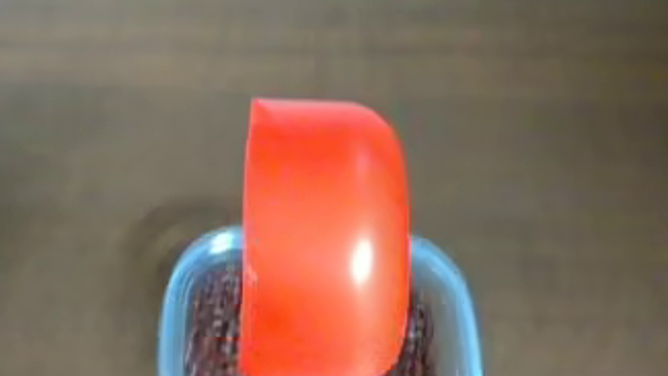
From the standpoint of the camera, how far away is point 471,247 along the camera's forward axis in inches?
18.44

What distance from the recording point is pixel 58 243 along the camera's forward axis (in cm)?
42.2

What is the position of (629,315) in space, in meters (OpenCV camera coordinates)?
(0.190, 0.083, 0.460)

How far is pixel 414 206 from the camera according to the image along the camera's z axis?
0.478m

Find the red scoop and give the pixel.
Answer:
(319,241)

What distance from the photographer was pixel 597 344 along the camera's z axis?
17.53 inches

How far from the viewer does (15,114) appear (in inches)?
18.43

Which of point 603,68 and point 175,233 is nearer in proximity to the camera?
point 175,233

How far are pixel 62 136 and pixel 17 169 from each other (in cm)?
4.0

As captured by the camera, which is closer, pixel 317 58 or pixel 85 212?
pixel 85 212

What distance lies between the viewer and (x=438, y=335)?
37.7 cm

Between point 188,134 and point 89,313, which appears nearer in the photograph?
point 89,313

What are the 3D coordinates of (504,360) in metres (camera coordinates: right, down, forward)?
(0.104, 0.107, 0.430)

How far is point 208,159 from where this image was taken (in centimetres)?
47.3

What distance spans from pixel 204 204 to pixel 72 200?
90 millimetres

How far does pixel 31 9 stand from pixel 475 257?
399 mm

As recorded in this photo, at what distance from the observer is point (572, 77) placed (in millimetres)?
569

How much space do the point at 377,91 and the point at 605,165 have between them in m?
0.178
